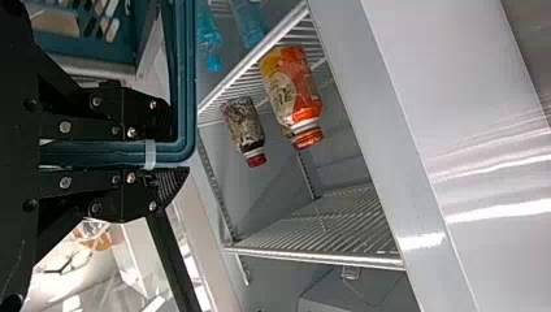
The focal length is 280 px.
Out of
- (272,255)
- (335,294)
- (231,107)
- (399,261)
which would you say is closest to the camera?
(399,261)

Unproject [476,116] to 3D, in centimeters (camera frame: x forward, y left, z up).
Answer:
(24.2, -17.4, 3.4)

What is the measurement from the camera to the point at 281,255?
0.441m

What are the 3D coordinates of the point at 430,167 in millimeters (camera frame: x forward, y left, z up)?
(193, -107, -8)

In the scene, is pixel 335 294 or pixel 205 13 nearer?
pixel 205 13

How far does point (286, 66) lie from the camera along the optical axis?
365mm

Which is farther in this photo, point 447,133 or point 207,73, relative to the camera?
point 207,73

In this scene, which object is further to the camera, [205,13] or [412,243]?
[205,13]

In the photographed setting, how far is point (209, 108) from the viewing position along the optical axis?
0.571m

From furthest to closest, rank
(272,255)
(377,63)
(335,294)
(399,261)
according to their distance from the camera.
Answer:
(335,294) → (272,255) → (399,261) → (377,63)

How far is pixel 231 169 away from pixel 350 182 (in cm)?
32.1

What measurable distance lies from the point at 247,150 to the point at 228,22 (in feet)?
1.517

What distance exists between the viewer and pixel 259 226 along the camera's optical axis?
0.701 metres

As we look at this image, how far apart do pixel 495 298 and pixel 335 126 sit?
58.2 centimetres

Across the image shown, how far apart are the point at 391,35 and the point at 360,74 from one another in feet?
0.119

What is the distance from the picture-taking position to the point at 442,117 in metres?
0.214

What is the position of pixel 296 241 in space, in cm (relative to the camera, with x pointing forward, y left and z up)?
(48.7, -3.6, -14.9)

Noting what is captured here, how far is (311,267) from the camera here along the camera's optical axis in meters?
0.763

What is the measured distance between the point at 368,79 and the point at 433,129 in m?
0.060

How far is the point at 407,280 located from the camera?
59.9 centimetres

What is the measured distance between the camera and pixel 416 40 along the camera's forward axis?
8.81 inches

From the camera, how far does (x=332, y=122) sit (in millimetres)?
757

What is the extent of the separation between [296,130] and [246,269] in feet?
1.344
